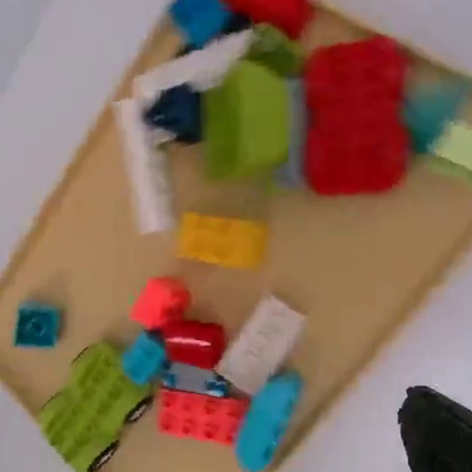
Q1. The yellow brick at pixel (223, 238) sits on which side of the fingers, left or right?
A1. Right!

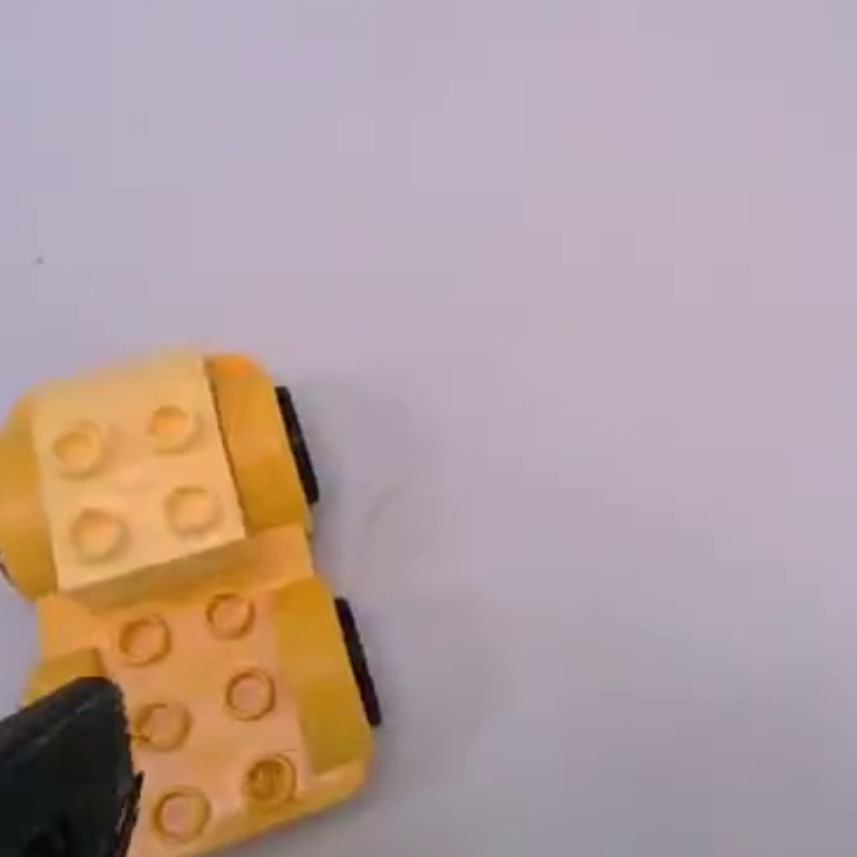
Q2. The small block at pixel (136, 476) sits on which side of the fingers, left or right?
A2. Left!

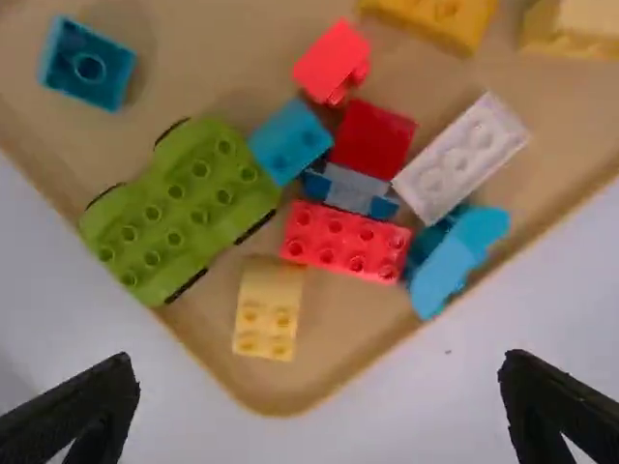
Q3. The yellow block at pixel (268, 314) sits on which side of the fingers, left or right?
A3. Left!

